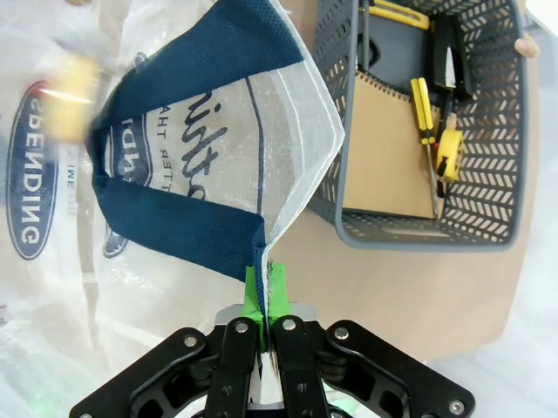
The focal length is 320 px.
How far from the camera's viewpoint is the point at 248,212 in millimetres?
165

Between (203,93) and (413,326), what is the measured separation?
0.42m

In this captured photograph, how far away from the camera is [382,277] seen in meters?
0.39

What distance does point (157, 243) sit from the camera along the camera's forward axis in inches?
8.04

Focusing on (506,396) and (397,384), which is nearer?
(397,384)

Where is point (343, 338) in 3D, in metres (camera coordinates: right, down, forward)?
(0.021, 0.040, 0.096)

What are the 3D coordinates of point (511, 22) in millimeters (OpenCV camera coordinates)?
(278, -231, 250)

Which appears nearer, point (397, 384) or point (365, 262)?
point (397, 384)

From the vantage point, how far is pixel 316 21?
12.50 inches

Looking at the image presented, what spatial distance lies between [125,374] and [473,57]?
469 mm

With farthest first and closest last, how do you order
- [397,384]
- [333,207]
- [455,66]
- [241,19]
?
[455,66], [333,207], [241,19], [397,384]

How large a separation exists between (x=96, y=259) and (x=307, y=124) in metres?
0.30

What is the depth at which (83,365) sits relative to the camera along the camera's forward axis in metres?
0.31

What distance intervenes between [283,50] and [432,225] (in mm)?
305

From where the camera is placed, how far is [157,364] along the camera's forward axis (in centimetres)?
8.5

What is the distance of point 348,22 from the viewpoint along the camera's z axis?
222 mm

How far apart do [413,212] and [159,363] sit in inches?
14.72

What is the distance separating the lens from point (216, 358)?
0.09m

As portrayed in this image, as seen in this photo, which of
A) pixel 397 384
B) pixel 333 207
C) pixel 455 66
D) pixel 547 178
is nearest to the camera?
pixel 397 384

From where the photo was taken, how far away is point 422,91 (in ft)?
1.13

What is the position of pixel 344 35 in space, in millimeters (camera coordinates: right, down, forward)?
(55, -151, 231)

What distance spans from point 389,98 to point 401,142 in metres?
0.06
